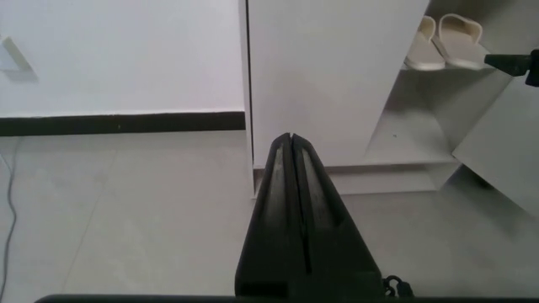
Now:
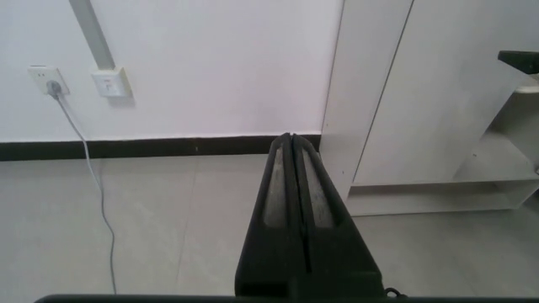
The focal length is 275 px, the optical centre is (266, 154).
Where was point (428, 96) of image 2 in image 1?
[296, 70]
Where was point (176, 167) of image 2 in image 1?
[94, 146]
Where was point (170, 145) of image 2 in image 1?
[86, 122]
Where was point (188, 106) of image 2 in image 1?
[94, 82]
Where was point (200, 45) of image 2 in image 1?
[88, 14]
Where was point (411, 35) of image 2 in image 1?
out of view
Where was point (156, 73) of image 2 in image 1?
[49, 46]
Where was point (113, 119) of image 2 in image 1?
[18, 95]
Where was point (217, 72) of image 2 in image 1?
[116, 45]
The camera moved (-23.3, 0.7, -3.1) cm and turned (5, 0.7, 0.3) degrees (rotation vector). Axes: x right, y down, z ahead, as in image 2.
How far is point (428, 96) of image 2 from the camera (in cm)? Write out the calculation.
Match in image 1: (296, 70)
Lens distortion: small
Corrected for the turn = (296, 70) rotated by (-5, -0.7, -0.3) degrees = (292, 96)
Shift in x = 292 - 428 = -136 px
Pixels from centre = 292 - 266 = 26 px
Depth = (focal length · move right - pixels from centre · move ahead) / shift = (275 · (-23.3) - 26 · (-3.1)) / (-136) = (-6407.5 - (-80.6)) / (-136) = -6326.9 / (-136) = 46.5 cm
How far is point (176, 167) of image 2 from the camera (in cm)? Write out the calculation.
Match in image 1: (94, 146)
Lens distortion: small
Corrected for the turn = (94, 146) rotated by (-5, -0.7, -0.3) degrees = (89, 171)
Shift in x = 89 - 176 = -87 px
Pixels from centre = 89 - 266 = -177 px
Depth = (focal length · move right - pixels from centre · move ahead) / shift = (275 · (-23.3) - (-177) · (-3.1)) / (-87) = (-6407.5 - 548.7) / (-87) = -6956.2 / (-87) = 80.0 cm
